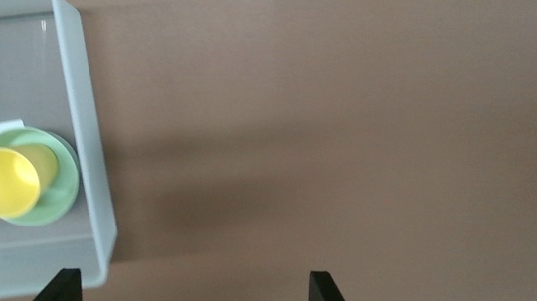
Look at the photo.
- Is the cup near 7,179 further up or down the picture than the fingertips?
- up
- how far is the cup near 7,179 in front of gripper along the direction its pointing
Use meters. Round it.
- 0.27 m
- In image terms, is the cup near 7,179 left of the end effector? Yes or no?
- yes
